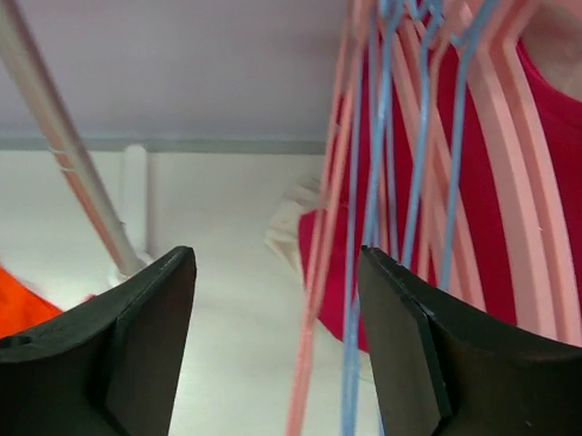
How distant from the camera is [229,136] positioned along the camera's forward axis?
0.67 m

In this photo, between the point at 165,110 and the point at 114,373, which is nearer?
the point at 114,373

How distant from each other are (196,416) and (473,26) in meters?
0.45

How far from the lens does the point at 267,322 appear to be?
21.57 inches

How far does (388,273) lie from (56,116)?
25.4cm

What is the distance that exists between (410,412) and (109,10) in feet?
1.68

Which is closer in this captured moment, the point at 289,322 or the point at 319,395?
the point at 319,395

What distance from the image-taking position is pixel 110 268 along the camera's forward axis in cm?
53.7

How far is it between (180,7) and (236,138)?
225 millimetres

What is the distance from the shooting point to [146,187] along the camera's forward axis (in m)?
0.60

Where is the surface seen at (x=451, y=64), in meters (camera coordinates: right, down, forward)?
(0.091, -0.087, 0.262)

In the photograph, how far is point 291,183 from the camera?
2.103 ft

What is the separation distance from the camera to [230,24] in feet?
1.65

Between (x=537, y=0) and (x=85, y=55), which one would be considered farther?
(x=85, y=55)

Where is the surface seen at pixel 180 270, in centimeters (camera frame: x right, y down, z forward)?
(-3.0, 1.4, 12.9)

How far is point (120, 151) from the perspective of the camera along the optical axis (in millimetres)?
648

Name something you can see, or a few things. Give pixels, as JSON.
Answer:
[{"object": "hanger", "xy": [309, 324]}]

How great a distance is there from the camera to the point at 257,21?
1.639 ft
